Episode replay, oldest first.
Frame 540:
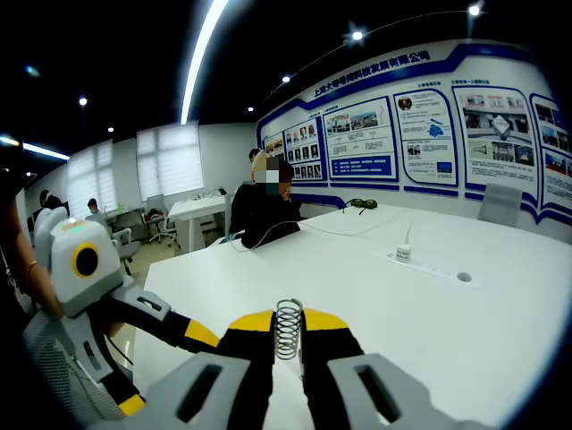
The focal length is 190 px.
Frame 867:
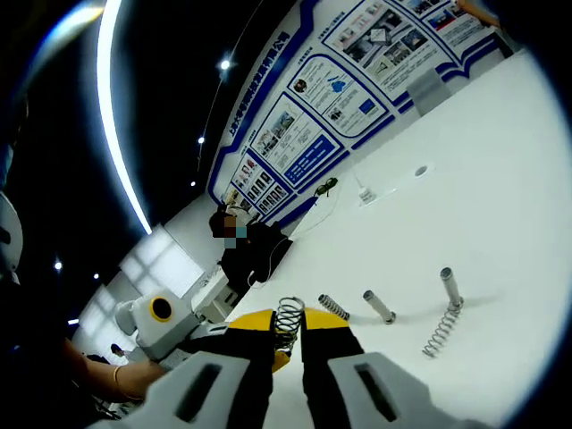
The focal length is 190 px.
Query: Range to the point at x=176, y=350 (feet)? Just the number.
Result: 0.4
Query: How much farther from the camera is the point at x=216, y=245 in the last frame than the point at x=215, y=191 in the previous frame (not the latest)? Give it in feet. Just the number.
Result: 2.2
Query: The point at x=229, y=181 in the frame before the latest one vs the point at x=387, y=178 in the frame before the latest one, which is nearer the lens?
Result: point at x=387, y=178 in the frame before the latest one
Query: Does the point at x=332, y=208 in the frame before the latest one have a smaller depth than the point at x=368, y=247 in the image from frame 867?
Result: no
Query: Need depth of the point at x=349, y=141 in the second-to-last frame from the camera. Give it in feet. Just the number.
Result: 7.8
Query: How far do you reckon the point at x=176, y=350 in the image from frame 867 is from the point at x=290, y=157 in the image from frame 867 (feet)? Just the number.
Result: 9.2
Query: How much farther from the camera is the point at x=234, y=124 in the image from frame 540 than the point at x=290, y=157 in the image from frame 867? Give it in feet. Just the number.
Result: 5.1
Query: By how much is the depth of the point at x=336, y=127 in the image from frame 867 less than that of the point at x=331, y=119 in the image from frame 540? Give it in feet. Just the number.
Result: 1.5
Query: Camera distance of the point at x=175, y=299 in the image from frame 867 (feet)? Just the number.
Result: 0.5
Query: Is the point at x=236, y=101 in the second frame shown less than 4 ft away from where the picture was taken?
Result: no
